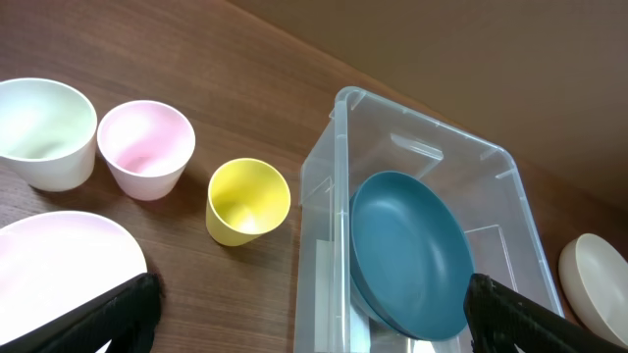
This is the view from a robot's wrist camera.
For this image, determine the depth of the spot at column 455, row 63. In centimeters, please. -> 55.3 cm
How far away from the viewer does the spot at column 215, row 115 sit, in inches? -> 16.3 in
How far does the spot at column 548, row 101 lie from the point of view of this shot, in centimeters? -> 58.8 cm
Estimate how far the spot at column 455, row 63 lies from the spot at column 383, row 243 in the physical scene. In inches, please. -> 14.0 in
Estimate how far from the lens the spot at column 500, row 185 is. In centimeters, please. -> 44.8 cm
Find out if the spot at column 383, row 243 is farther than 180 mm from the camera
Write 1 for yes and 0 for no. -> 1
